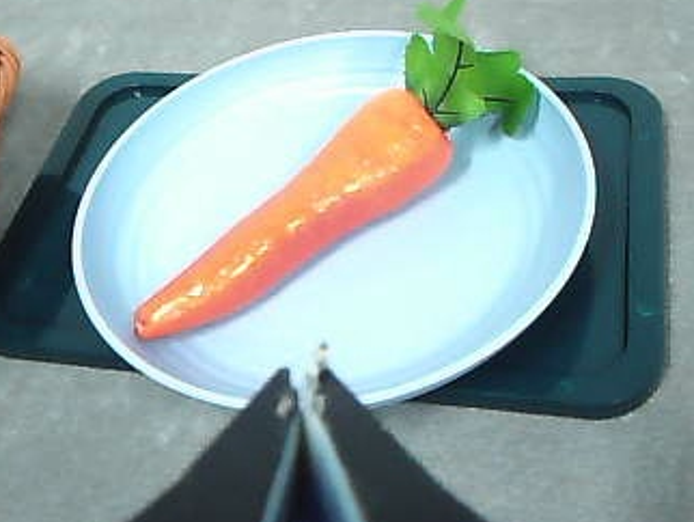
Operator: Where in the image do you see a dark tray, and how far from the camera (in centimeters)?
Robot: 608,341, 33.9 cm
Operator: the depth at the spot at 539,44? Answer in a sentence.
Robot: The camera is separated from the spot at 539,44 by 44.9 cm.
Operator: Point to a light blue plate.
Robot: 501,277
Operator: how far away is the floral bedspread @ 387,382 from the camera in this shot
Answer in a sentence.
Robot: I don't see a floral bedspread.
